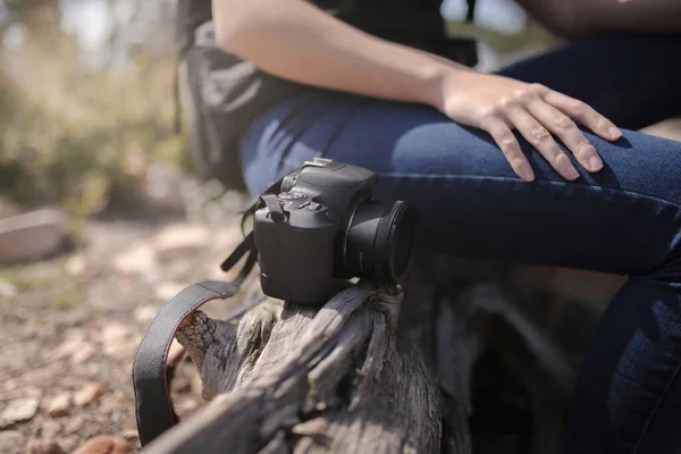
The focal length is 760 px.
Q: Can the hand, opened 3 in, get around the camera at (329, 233)? (yes/no)
A: No
Q: Can the hand, opened 1 in, get around the camera lens? (yes/no)
A: No
Q: I'm wondering how far the camera lens at (380, 241) is from the black camera strap at (171, 320).
A: Around 7 in
Q: depth of the black camera strap at (171, 320)
A: Around 24 in
